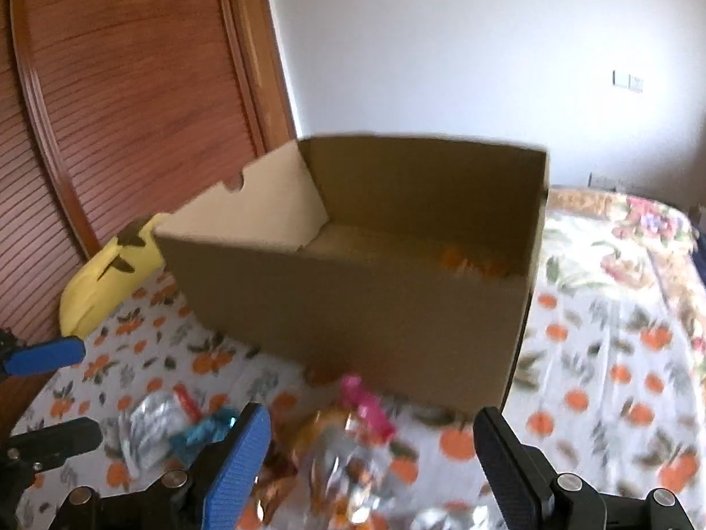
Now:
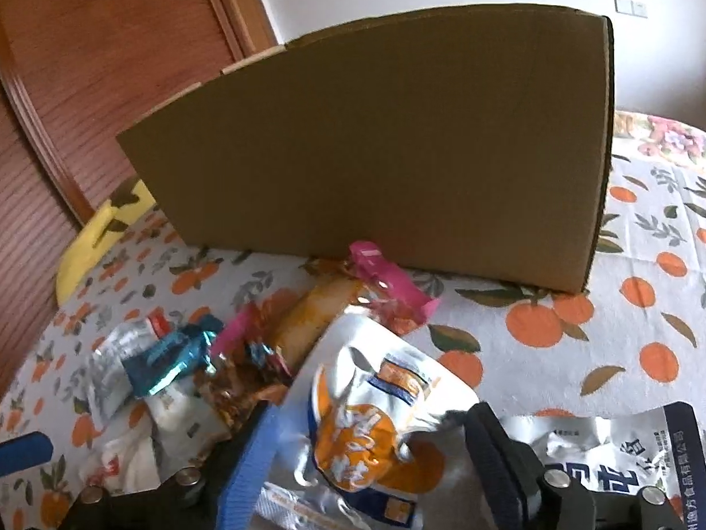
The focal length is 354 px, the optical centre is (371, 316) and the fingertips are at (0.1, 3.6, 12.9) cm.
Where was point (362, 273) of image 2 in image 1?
[348, 401]
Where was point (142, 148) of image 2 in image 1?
[175, 256]
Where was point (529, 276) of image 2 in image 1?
[461, 407]
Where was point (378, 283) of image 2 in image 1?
[358, 411]
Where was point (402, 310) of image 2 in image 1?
[373, 434]
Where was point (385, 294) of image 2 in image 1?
[362, 421]
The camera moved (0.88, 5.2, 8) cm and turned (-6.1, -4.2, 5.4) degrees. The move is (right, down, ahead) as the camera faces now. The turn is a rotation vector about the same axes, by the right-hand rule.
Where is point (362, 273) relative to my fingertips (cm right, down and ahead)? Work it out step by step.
Match in image 1: (348, 401)
Lens distortion: small
With the camera's turn undone = (348, 401) rotated by (6.1, 4.2, -5.4) degrees = (380, 362)
Parallax in y = 362 − 273 = 89 px
Pixels from centre = 362 − 316 = 46 px
Depth = (focal length × move down − pixels from centre × move ahead) / parallax = (354 × 5.2 − 46 × 8) / 89 = (1840.8 − 368) / 89 = 1472.8 / 89 = 16.5 cm
Right of the camera = (x − centre x) × depth / focal length = (362 − 371) × 16.5 / 354 = -0.4 cm
Down from the camera = (y − centre y) × depth / focal length = (273 − 316) × 16.5 / 354 = -2.0 cm
Offset = (right, down, depth) − fingertips = (-0.4, -2.0, 16.5) − (0.1, 3.6, 12.9) = (-0.5, -5.6, 3.6) cm
If I closed now, would that point be between the fingertips? no
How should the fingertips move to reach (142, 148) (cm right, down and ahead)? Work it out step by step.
Match in image 1: (175, 256)
Lens distortion: too large to triangulate
Depth by eye ≈ 18.7 cm
Right of the camera ≈ -15.9 cm
Down from the camera ≈ -11.7 cm
Offset = (right, down, depth) − fingertips = (-15.9, -11.7, 18.7) − (0.1, 3.6, 12.9) = (-16.0, -15.3, 5.8) cm
If I closed now, would that point be between the fingertips? no
